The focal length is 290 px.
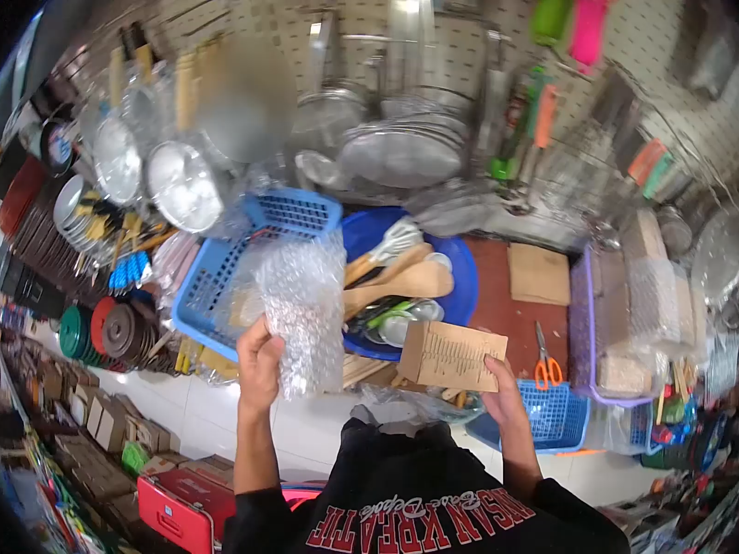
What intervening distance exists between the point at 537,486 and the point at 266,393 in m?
0.41

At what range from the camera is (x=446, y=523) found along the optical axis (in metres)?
0.20

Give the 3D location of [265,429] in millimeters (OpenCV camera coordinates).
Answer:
(-133, 191, 304)

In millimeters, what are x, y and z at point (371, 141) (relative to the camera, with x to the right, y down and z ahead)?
(1, -167, 323)

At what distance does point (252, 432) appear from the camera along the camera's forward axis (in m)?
0.28

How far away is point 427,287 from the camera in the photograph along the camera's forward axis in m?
0.62

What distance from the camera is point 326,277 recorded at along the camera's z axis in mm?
309

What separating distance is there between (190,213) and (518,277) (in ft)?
2.64

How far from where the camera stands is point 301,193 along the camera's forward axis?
0.67 metres

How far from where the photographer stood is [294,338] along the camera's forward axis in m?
0.26

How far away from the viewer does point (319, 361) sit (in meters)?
0.27

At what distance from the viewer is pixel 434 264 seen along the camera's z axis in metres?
0.64

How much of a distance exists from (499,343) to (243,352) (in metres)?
0.33

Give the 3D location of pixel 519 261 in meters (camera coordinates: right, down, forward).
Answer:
(0.421, -0.045, 0.724)

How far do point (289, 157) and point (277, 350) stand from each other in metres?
0.41

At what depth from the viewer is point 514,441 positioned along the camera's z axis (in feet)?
1.11

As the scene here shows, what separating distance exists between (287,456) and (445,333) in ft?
4.74
